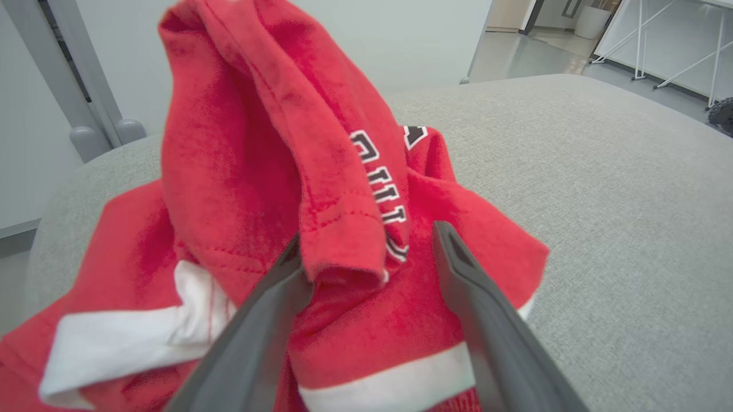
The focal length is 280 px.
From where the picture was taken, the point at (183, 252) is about 99 millimeters away.
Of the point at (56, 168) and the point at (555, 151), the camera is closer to the point at (555, 151).
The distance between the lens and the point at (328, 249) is 73 millimeters.
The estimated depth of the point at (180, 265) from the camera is 98 millimeters.
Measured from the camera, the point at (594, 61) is 2741 millimeters away.
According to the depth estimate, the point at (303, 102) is 81 millimeters from the camera.
